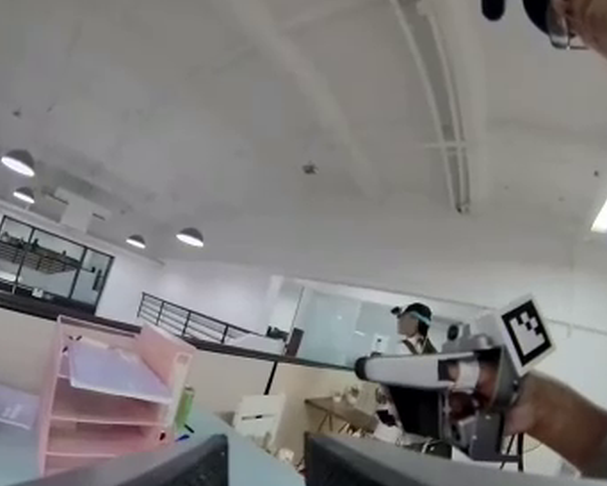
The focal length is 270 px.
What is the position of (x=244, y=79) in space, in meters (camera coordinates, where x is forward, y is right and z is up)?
(2.890, -0.599, 1.890)

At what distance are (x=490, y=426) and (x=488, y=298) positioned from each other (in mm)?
3811

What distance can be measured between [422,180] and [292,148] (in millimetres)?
1855

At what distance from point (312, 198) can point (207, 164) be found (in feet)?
6.320

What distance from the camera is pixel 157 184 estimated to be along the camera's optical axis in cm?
507.3

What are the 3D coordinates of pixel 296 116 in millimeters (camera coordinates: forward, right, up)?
(3326, -57, 1579)

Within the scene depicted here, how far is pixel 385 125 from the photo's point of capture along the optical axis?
3.081 meters

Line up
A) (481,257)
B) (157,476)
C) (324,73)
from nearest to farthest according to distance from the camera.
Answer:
(157,476), (324,73), (481,257)

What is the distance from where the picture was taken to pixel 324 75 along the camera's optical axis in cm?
266.3

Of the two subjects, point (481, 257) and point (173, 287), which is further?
point (173, 287)

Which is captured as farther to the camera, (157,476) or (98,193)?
(98,193)

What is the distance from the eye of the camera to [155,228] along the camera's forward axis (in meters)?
6.557

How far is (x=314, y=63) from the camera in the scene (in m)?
2.549

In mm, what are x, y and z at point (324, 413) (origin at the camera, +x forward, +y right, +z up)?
(1751, 201, -1265)

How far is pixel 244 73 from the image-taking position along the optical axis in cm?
281.5

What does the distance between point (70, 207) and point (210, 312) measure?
4.297m

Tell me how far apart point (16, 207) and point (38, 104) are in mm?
3223

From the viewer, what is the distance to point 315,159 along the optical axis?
3975 millimetres

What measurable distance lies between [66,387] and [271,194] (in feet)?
15.772

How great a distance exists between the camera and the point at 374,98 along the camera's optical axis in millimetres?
2792

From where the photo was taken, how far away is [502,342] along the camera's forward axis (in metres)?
0.207

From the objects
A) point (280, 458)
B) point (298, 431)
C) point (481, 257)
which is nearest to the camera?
point (280, 458)

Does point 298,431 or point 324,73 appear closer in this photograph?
point 298,431
